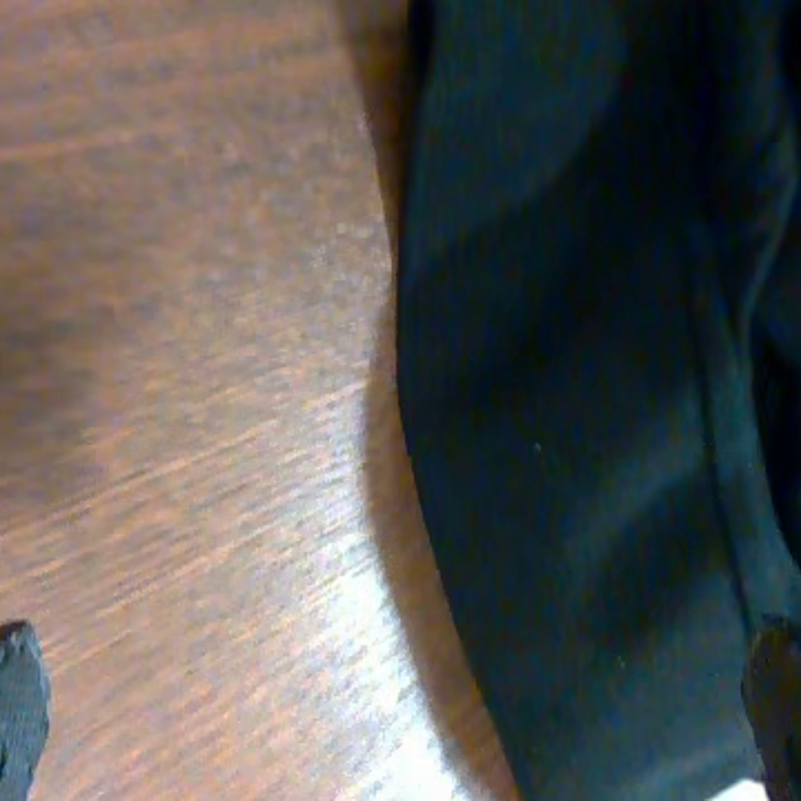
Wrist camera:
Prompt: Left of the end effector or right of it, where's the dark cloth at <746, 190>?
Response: right

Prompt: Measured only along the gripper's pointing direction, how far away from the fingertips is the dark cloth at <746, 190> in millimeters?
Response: 90

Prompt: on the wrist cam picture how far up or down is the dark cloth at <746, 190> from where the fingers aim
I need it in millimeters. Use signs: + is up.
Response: 45

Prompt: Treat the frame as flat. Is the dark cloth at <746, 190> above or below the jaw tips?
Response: above

